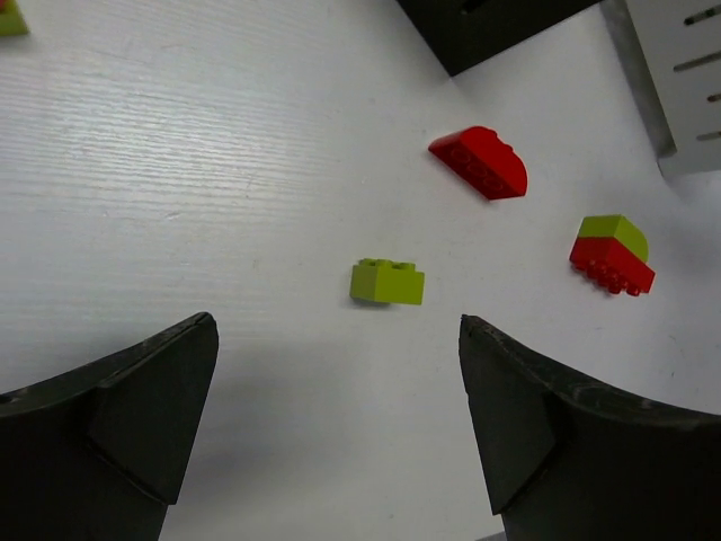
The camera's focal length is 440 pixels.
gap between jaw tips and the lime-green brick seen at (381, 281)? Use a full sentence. The Euclidean distance from the gripper fingertips to the lime-green brick seen at (381, 281) is 9.8 centimeters.
